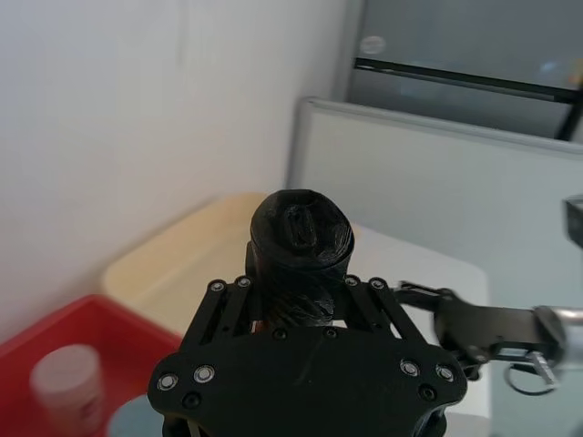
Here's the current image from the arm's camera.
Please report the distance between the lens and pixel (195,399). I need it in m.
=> Looks like 0.105 metres.
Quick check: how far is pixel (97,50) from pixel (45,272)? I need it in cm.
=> I get 24.2 centimetres.
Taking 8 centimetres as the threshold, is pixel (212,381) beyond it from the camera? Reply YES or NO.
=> YES
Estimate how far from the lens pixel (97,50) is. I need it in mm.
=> The depth is 362 millimetres.
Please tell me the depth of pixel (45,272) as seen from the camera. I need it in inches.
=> Around 15.2 inches.
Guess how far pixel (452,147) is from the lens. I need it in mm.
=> Looks like 808 millimetres.
